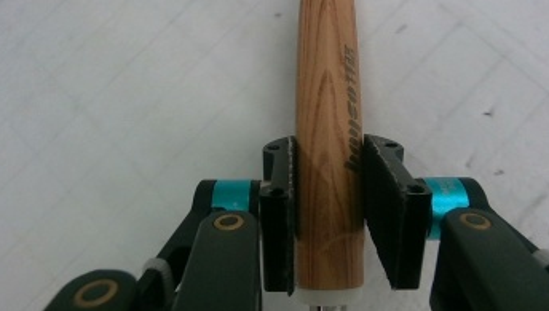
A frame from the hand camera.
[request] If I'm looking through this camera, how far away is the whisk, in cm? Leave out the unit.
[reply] no whisk in view
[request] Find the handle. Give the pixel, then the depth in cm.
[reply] [327, 106], 9.4cm
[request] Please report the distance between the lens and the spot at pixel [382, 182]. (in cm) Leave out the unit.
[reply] 8.0
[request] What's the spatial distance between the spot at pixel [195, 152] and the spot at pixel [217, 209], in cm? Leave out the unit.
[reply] 5.0
